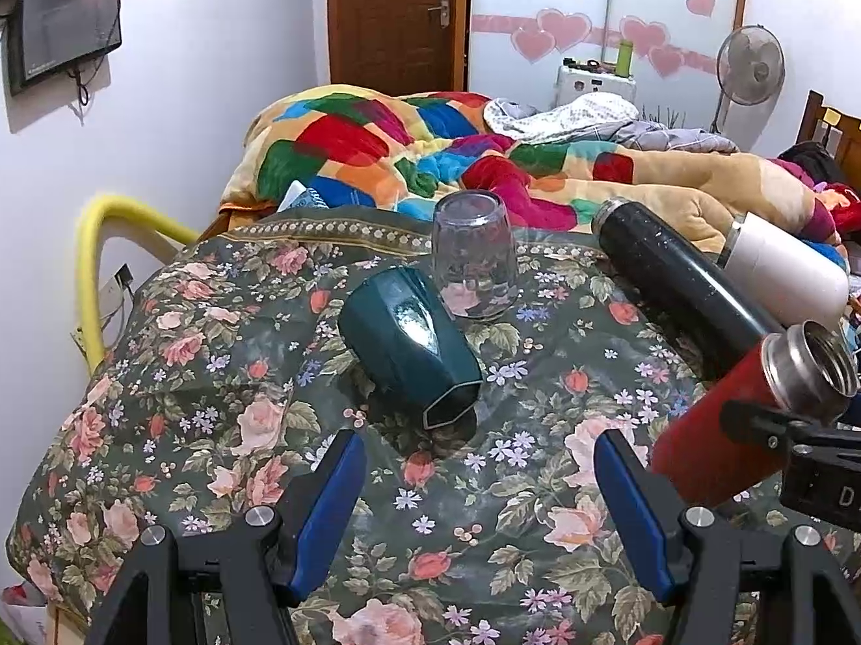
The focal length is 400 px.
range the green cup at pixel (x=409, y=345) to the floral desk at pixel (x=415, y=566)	11.9 cm
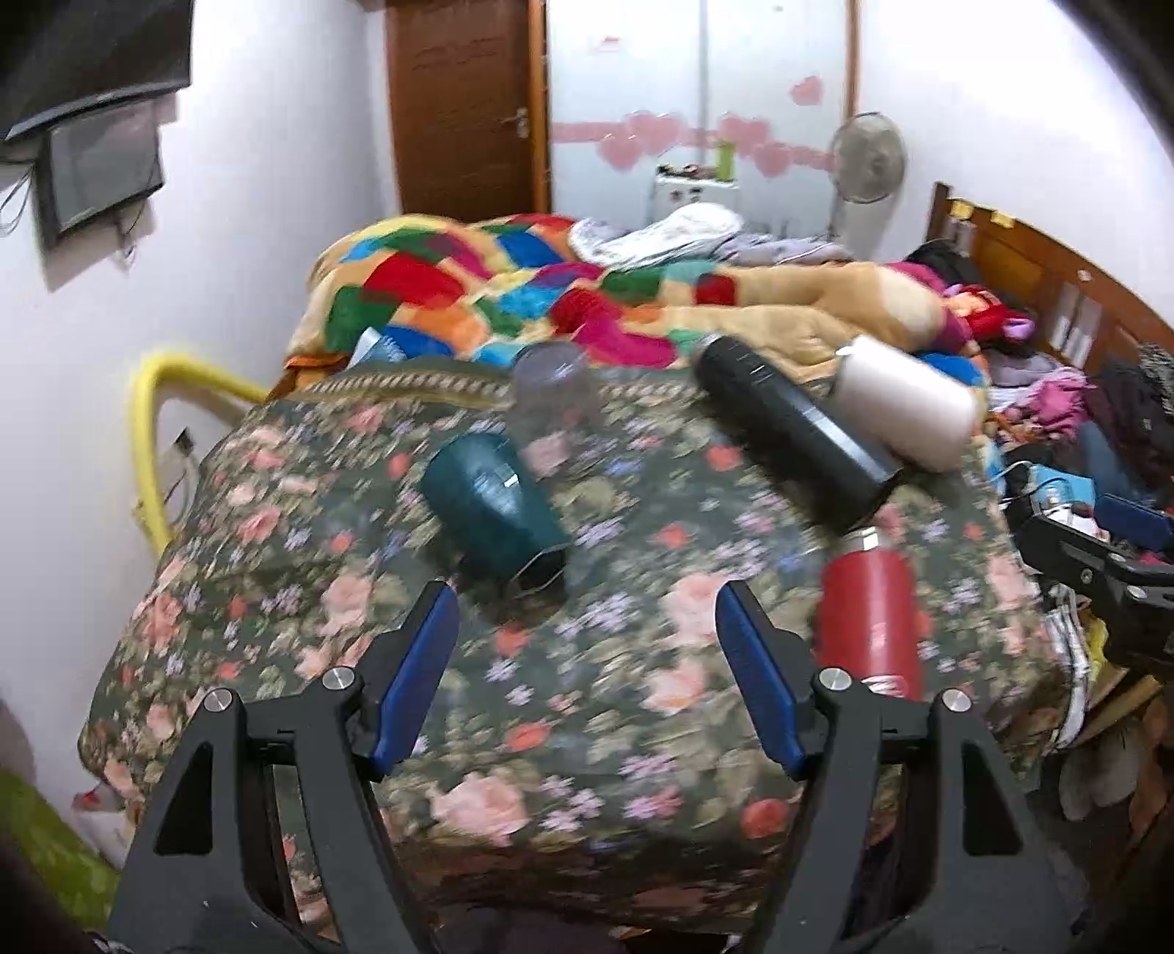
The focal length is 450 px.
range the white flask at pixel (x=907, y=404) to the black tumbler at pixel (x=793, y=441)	11.7 cm
